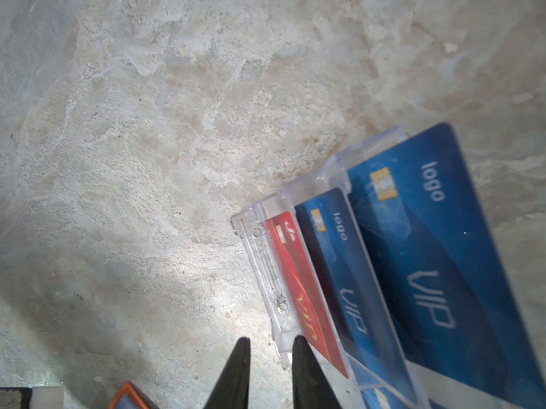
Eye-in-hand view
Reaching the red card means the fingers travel 0.7 in right, 0.2 in up and 2.4 in forward.
